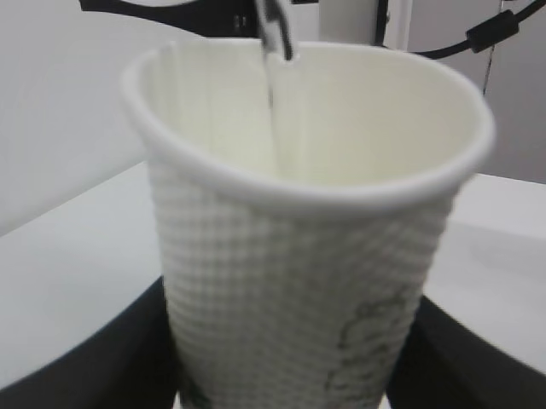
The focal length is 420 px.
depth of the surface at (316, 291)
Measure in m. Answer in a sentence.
Along the camera's viewing axis, the surface at (316, 291) is 0.064 meters out.
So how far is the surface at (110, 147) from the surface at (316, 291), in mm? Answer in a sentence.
The 3D distance between the surface at (110, 147) and the surface at (316, 291) comes to 625 millimeters.
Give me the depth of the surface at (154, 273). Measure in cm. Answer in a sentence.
From the viewpoint of this photo, the surface at (154, 273) is 42.0 centimeters away.
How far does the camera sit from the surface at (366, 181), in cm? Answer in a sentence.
The surface at (366, 181) is at a depth of 11.5 centimeters.
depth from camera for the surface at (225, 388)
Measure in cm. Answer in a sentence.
The surface at (225, 388) sits 8.2 centimeters from the camera.
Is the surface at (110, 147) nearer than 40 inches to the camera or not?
Yep
